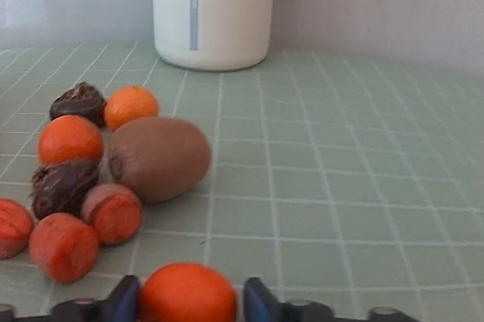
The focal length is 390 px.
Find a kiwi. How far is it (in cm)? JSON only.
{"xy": [157, 158], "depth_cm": 20.1}
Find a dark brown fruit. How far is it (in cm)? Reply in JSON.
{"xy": [59, 188], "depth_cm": 18.8}
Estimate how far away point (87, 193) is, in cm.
19.4
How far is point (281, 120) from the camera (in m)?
0.306
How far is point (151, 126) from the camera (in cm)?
21.1
